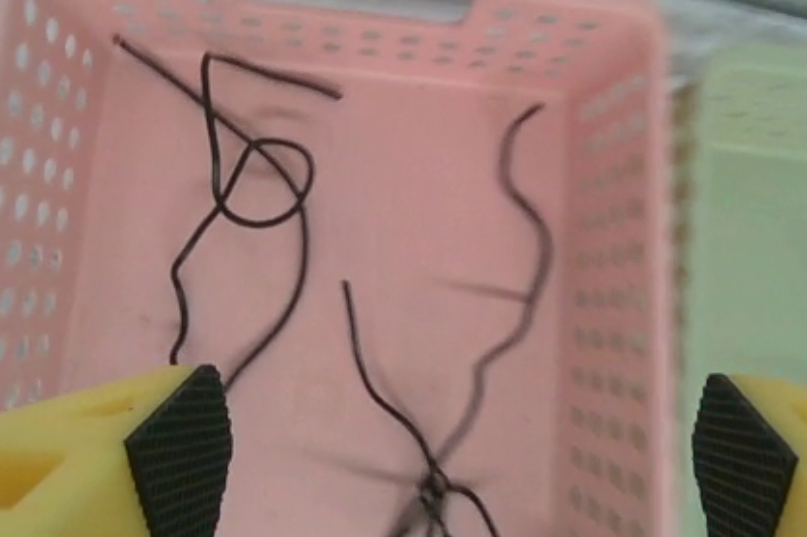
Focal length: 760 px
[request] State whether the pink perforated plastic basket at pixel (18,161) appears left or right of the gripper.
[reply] I'd say left.
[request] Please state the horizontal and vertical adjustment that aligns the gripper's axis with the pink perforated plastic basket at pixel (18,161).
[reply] Move the gripper 0.138 m left and 0.035 m down.
